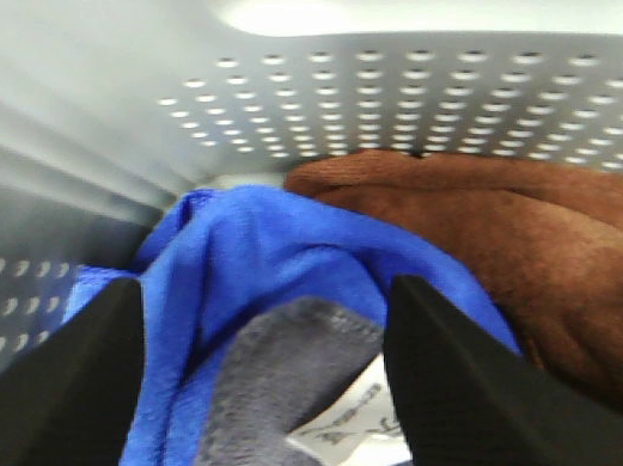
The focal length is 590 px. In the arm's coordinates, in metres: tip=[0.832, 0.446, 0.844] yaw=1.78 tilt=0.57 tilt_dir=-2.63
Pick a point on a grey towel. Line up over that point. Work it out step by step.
Grey towel: pixel (264, 388)
Going straight down, the gripper lands at: (280, 311)
Gap right in the image ≈ -0.003 m
Gap up in the image ≈ -0.018 m
Image right, in the arm's axes = (cos(yaw), sin(yaw)) = (cos(1.78), sin(1.78)) = (-0.208, 0.978)
Image up, in the arm's axes = (-sin(yaw), cos(yaw)) = (-0.978, -0.208)
Move = gap right · image right + gap up · image up = -0.003 · (-0.208, 0.978) + (-0.018) · (-0.978, -0.208) = (0.018, 0.001) m
Target = tip + move = (0.832, 0.446) + (0.018, 0.001) = (0.850, 0.447) m
Distance to move = √(0.018² + 0.001²) = 0.018 m
Lined up before moving (within 0.02 m)? 0.018 < 0.02, so yes
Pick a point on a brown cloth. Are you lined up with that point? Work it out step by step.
Brown cloth: pixel (504, 240)
Going straight down, the gripper lands at: (280, 311)
Gap right in the image ≈ 0.062 m
Gap up in the image ≈ 0.019 m
Image right, in the arm's axes = (cos(yaw), sin(yaw)) = (cos(1.78), sin(1.78)) = (-0.208, 0.978)
Image up, in the arm's axes = (-sin(yaw), cos(yaw)) = (-0.978, -0.208)
Move = gap right · image right + gap up · image up = 0.062 · (-0.208, 0.978) + 0.019 · (-0.978, -0.208) = (-0.031, 0.057) m
Target = tip + move = (0.832, 0.446) + (-0.031, 0.057) = (0.801, 0.503) m
Distance to move = √((-0.031)² + 0.057²) = 0.065 m
Lined up (within 0.02 m)? 0.065 ≥ 0.02, so no
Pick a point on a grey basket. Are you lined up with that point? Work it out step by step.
Grey basket: pixel (62, 61)
Going straight down, the gripper lands at: (280, 311)
Gap right in the image ≈ -0.039 m
Gap up in the image ≈ 0.051 m
Image right, in the arm's axes = (cos(yaw), sin(yaw)) = (cos(1.78), sin(1.78)) = (-0.208, 0.978)
Image up, in the arm's axes = (-sin(yaw), cos(yaw)) = (-0.978, -0.208)
Move = gap right · image right + gap up · image up = -0.039 · (-0.208, 0.978) + 0.051 · (-0.978, -0.208) = (-0.042, -0.049) m
Target = tip + move = (0.832, 0.446) + (-0.042, -0.049) = (0.790, 0.397) m
Distance to move = √((-0.042)² + (-0.049)²) = 0.065 m
Lined up (within 0.02 m)? 0.065 ≥ 0.02, so no
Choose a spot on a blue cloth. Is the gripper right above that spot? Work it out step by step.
Blue cloth: pixel (242, 251)
Going straight down, the gripper lands at: (280, 311)
Gap right in the image ≈ -0.011 m
Gap up in the image ≈ 0.015 m
Image right, in the arm's axes = (cos(yaw), sin(yaw)) = (cos(1.78), sin(1.78)) = (-0.208, 0.978)
Image up, in the arm's axes = (-sin(yaw), cos(yaw)) = (-0.978, -0.208)
Move = gap right · image right + gap up · image up = -0.011 · (-0.208, 0.978) + 0.015 · (-0.978, -0.208) = (-0.012, -0.014) m
Target = tip + move = (0.832, 0.446) + (-0.012, -0.014) = (0.820, 0.432) m
Distance to move = √((-0.012)² + (-0.014)²) = 0.018 m
Lined up (within 0.02 m)? 0.018 < 0.02, so yes
